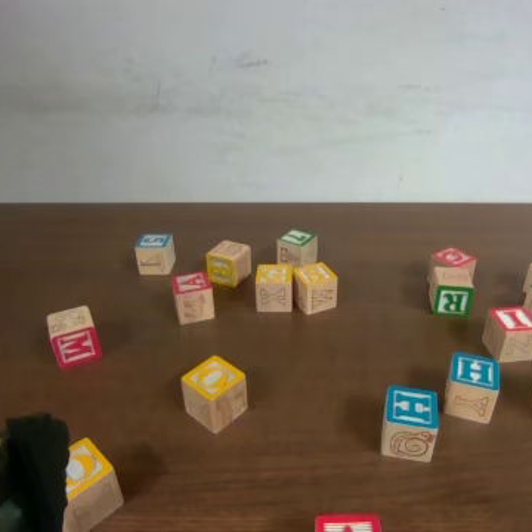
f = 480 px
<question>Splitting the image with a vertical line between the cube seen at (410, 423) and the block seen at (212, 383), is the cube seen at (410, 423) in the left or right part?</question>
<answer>right</answer>
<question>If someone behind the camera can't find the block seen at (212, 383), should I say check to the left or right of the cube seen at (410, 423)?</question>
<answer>left</answer>
